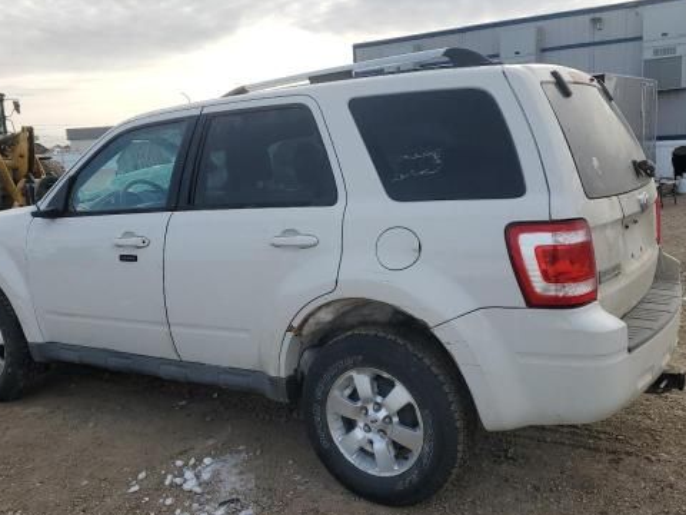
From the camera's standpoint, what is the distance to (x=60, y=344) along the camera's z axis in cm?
440

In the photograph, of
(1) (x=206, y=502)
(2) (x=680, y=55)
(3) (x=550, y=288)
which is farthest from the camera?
(2) (x=680, y=55)

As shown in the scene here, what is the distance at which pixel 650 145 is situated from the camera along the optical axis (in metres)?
17.4

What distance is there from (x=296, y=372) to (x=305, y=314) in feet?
1.20

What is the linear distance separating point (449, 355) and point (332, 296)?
0.57 meters

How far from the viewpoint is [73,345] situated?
4347 millimetres

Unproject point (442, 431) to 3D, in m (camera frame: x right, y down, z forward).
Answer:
(0.42, 0.73, 3.00)

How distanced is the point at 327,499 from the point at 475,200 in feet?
5.11

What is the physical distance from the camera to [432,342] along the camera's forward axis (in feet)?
10.2

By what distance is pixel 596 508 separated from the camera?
3.19m

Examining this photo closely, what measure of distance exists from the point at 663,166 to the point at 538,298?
61.5 feet

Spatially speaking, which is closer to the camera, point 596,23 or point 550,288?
point 550,288

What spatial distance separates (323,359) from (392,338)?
377mm

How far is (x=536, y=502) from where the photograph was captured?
3.26 metres

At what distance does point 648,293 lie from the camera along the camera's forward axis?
3634 millimetres

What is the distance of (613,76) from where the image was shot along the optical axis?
528 inches

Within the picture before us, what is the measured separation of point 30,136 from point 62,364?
14665 mm

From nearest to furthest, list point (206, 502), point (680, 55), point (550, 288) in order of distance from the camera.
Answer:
point (550, 288) → point (206, 502) → point (680, 55)

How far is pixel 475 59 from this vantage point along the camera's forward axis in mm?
3357

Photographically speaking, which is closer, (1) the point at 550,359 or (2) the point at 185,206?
(1) the point at 550,359

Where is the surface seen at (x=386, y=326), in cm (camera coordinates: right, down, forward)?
(19, 31, 316)

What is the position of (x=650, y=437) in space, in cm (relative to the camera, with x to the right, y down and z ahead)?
(166, 96, 384)

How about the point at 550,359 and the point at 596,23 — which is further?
the point at 596,23
